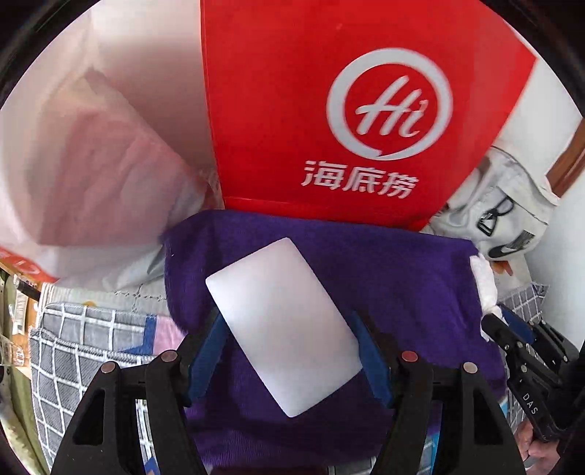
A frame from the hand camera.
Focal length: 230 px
depth reading for the red bag at (329, 109)	111 mm
the white sponge block at (281, 322) width	50 mm
distance from camera to the white sponge block at (281, 322)	104 mm
